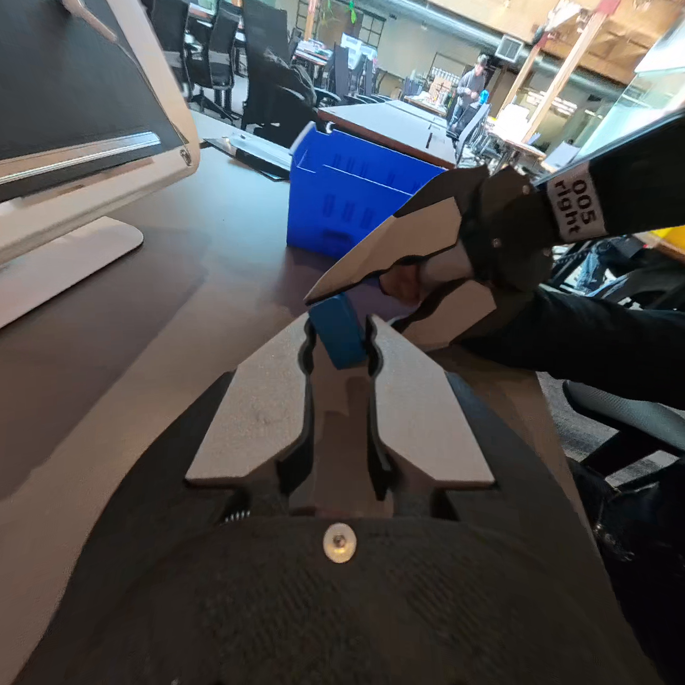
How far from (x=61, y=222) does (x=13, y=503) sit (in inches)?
5.33

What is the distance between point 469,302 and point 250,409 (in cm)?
13.7

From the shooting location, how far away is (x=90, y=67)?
0.605 feet

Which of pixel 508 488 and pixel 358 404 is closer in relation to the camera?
pixel 508 488

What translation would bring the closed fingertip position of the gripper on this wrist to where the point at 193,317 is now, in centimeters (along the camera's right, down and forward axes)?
(-12.4, -0.6, 8.7)

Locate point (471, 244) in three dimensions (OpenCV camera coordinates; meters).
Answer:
(0.078, -0.059, 0.175)

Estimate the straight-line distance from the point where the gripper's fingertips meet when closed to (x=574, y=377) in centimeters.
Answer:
33.6

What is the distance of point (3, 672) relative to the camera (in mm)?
102

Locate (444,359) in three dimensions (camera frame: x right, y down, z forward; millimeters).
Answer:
(105, 18, 296)

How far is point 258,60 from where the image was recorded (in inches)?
61.69

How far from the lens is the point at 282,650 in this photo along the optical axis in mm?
39

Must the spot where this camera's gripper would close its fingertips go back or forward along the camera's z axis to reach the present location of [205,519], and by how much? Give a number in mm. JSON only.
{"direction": "back", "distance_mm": 96}

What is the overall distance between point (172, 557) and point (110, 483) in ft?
0.459

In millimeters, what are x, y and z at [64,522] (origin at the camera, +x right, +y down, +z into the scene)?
(-129, 83, 133)

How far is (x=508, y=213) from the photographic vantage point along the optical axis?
0.557 feet

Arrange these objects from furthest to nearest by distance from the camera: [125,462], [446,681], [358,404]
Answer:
[358,404], [125,462], [446,681]

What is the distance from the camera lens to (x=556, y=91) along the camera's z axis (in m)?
4.873

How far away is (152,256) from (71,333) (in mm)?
110

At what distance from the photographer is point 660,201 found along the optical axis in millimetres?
124

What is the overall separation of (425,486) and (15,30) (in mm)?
281

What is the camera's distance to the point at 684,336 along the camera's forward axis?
303mm

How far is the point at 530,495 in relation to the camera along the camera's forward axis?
61mm

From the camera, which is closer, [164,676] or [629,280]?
[164,676]

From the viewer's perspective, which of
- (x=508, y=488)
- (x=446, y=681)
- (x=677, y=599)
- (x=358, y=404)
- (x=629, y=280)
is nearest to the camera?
(x=446, y=681)

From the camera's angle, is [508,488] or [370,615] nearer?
[370,615]

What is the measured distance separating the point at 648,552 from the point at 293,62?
17.518 ft

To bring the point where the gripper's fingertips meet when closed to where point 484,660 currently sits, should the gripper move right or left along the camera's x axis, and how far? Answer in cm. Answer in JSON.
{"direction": "right", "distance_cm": 2.0}
